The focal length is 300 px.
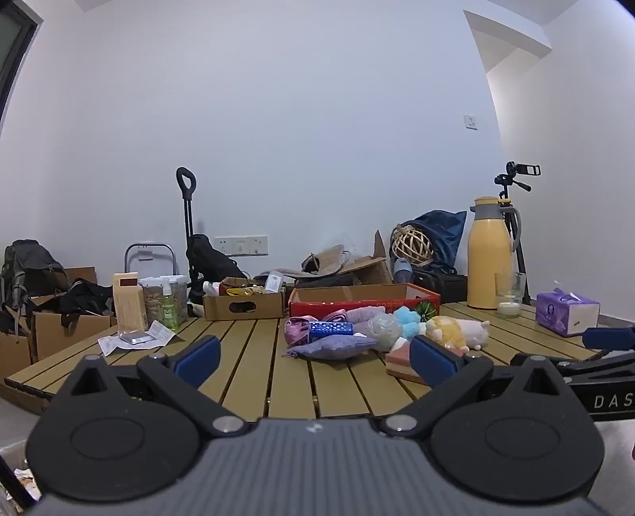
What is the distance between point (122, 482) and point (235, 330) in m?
0.66

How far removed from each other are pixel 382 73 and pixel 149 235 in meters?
1.49

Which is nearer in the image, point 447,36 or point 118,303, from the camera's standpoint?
point 118,303

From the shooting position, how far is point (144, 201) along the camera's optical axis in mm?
1279

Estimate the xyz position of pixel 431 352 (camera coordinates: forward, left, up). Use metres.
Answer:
(0.118, -0.050, -0.038)

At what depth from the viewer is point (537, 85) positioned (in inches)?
68.86

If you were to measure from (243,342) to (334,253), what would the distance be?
0.62 m

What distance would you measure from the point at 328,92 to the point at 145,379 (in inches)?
61.24

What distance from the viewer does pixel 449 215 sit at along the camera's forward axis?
122.2 centimetres

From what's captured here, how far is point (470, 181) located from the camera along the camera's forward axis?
1416 millimetres

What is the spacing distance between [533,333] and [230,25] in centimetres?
196.0

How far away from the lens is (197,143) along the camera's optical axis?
4.232 ft

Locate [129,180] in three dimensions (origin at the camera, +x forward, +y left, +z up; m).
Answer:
(1.263, 0.958, 0.435)

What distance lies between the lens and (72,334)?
0.68 m

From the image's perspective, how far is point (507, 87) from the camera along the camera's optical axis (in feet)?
7.10

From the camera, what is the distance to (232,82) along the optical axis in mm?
1283

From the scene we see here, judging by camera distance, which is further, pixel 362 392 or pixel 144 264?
pixel 144 264

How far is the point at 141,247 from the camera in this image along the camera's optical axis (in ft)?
4.22

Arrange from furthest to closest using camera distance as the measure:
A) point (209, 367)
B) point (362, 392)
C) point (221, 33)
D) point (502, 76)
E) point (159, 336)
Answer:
point (502, 76) > point (221, 33) > point (159, 336) > point (362, 392) > point (209, 367)

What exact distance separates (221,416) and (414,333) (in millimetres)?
469

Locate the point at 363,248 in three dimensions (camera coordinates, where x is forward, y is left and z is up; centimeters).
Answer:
(138.3, -22.1, 7.9)

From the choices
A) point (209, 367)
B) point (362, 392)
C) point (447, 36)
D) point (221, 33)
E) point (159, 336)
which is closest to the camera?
point (209, 367)

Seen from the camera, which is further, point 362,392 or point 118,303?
point 118,303
